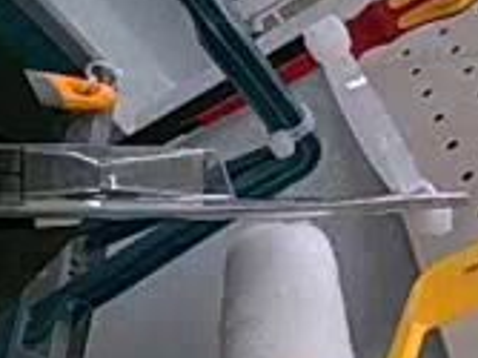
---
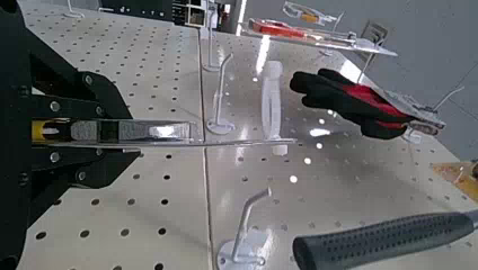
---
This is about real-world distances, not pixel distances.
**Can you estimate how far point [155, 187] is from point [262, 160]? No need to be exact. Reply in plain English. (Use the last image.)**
Best guess: 13 centimeters.

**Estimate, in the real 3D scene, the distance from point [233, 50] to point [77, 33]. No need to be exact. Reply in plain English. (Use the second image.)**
I'd say 30 centimeters.

